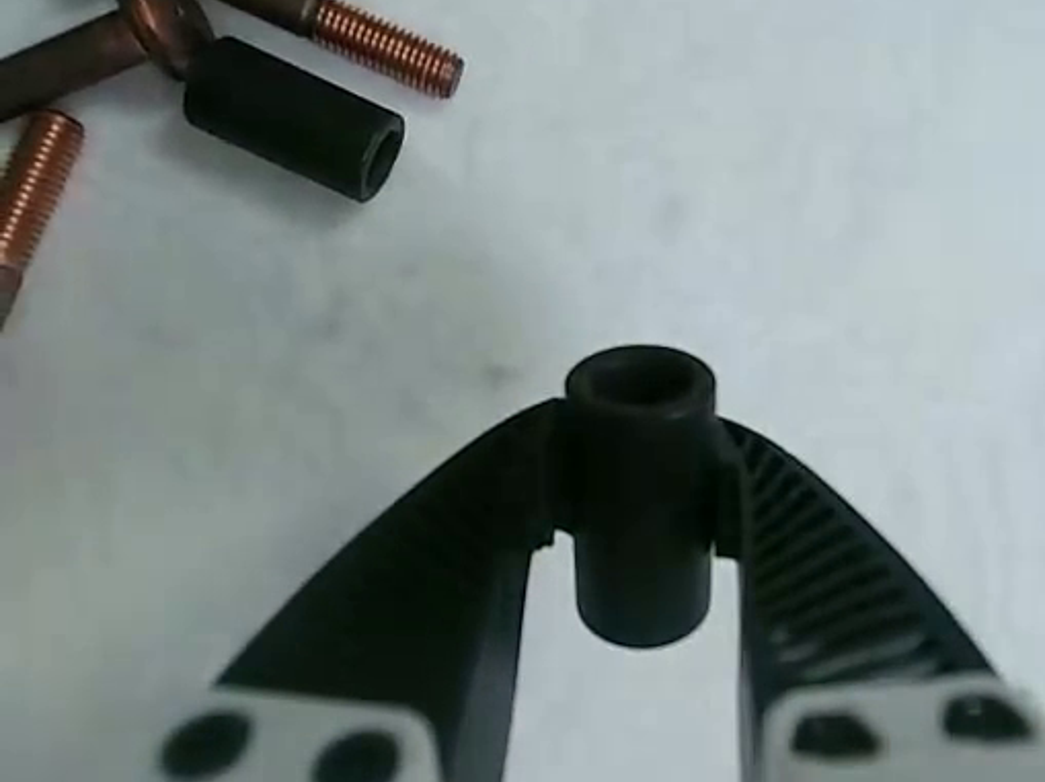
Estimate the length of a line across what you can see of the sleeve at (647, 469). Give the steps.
Actual size ≈ 4.0 cm
Opposite edges: (644, 647), (650, 346)
Size in the image = √((650 − 644)² + (647 − 346)²) = 301 px
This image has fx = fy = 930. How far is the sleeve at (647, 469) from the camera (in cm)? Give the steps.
Distance from the camera = focal length × actual size / size in the image = 930 × 4.0 / 301 = 12.4 cm
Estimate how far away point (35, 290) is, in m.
0.17
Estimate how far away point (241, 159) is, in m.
0.17
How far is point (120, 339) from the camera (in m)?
0.17
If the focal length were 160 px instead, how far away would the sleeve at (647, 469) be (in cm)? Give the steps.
Distance from the camera = focal length × actual size / size in the image = 160 × 4.0 / 301 = 2.1 cm
